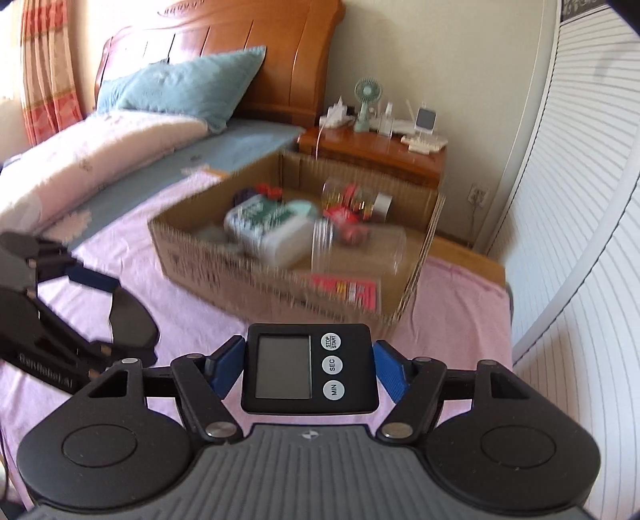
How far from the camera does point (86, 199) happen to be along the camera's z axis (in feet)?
2.002

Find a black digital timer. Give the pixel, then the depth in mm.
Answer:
[310,368], 111 mm

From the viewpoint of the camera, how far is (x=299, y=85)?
980mm

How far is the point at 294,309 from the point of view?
0.757 feet

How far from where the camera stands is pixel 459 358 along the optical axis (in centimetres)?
26.1

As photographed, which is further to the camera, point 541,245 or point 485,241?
point 485,241

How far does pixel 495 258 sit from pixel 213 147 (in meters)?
1.143

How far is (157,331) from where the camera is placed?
0.199m

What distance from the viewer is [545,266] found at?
593 mm

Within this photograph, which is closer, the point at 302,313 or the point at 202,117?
the point at 302,313

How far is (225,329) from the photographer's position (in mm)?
274

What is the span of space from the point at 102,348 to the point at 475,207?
4.541ft

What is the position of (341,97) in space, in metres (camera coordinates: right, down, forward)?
(0.135, -0.751, 1.101)

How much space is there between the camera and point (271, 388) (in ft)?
0.351

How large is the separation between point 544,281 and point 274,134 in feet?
3.140

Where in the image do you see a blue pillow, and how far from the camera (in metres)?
(180, 88), 0.912 metres

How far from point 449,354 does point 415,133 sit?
954 mm

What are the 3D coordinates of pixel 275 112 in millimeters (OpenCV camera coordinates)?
(-139, -655, 1069)

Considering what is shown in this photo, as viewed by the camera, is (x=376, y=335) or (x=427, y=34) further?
(x=427, y=34)
